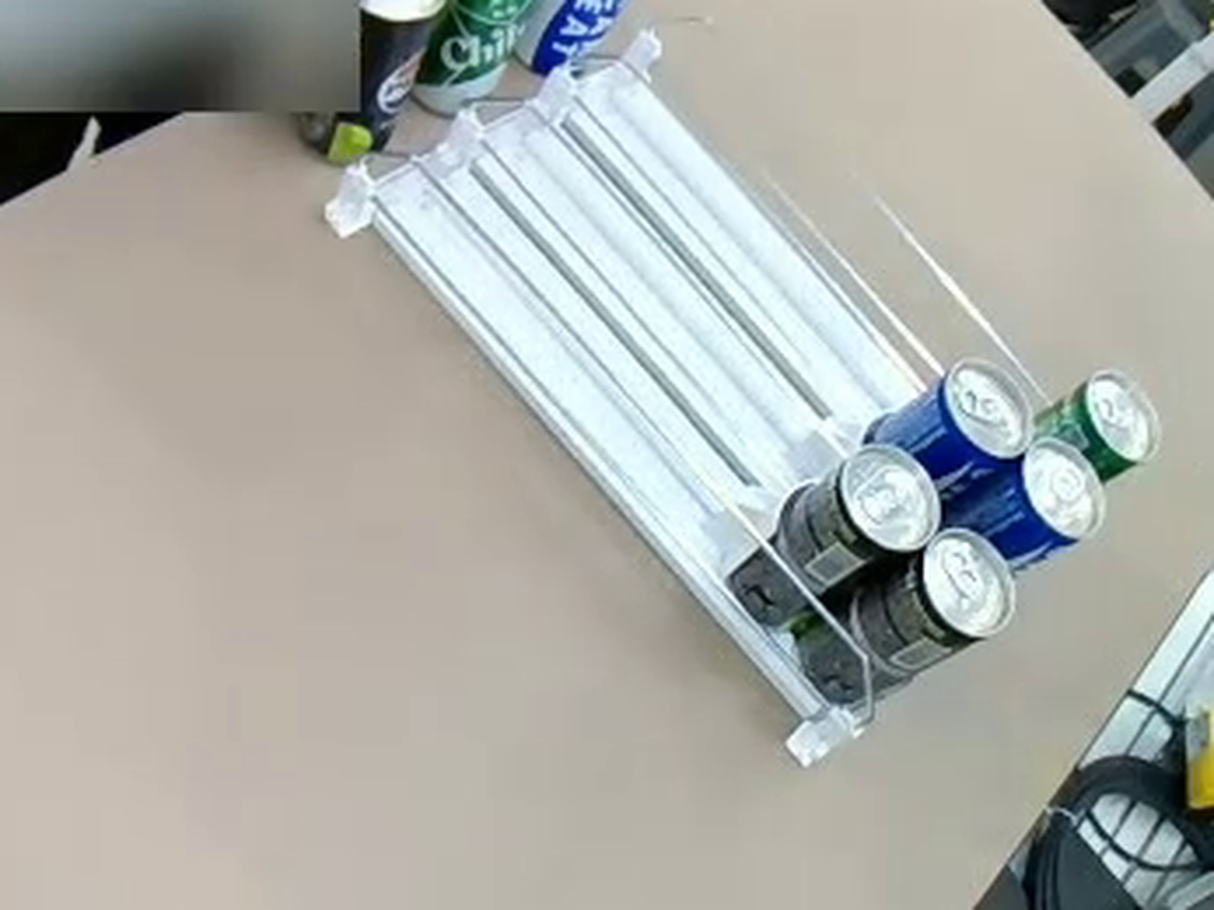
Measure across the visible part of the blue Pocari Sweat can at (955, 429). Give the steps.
Physical size ≈ 4.6 cm
Endpoints: (928, 392), (986, 471)
Size in the image = √((986 - 928)² + (471 - 392)²) = 98 px
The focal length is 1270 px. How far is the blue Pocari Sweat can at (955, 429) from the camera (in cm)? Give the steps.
Distance from the camera = focal length · physical size / size in the image = 1270 · 4.6 / 98 = 59.6 cm
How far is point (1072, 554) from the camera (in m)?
0.79
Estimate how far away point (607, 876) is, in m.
0.57
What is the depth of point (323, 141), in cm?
60.6
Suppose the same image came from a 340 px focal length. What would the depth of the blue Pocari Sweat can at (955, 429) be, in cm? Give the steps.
Distance from the camera = focal length · physical size / size in the image = 340 · 4.6 / 98 = 16.0 cm
